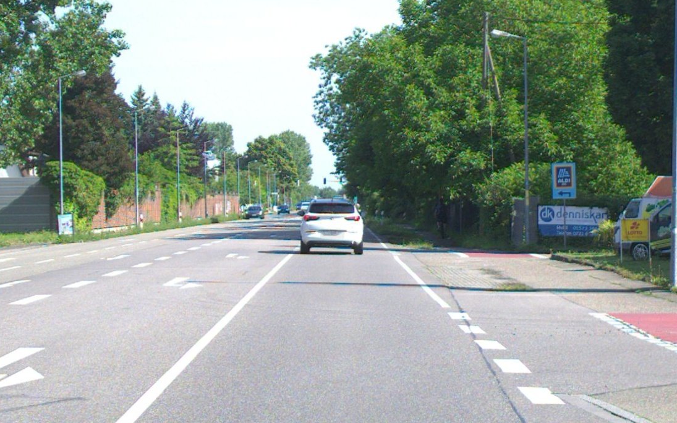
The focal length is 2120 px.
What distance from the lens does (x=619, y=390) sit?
17.3 metres

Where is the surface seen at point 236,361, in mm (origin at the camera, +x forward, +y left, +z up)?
(19558, 940, -1376)

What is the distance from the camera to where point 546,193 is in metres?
70.4

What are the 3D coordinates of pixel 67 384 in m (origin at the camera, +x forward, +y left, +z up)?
(17.13, 2.19, -1.39)

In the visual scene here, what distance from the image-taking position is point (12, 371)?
1836 centimetres

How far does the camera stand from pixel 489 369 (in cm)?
1906

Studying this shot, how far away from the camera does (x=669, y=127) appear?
6782 centimetres

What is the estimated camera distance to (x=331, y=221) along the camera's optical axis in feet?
199

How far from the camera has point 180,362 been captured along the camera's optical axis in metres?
19.4

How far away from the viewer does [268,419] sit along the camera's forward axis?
14611mm

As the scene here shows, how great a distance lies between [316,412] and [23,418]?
80.9 inches

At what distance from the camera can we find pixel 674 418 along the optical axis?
49.1 feet

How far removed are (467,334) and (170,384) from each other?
750 centimetres

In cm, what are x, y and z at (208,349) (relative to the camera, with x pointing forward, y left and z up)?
(2114, 130, -136)
